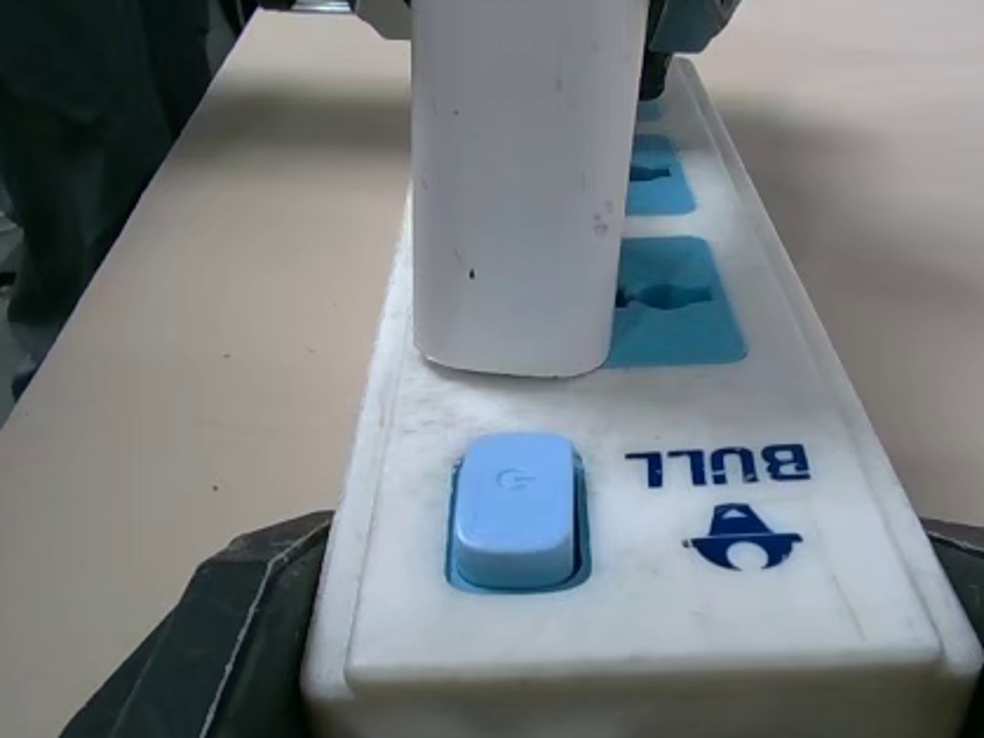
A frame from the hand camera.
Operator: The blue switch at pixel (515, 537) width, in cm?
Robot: Roughly 1.0 cm.
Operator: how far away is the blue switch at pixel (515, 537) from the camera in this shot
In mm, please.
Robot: The depth is 76 mm.
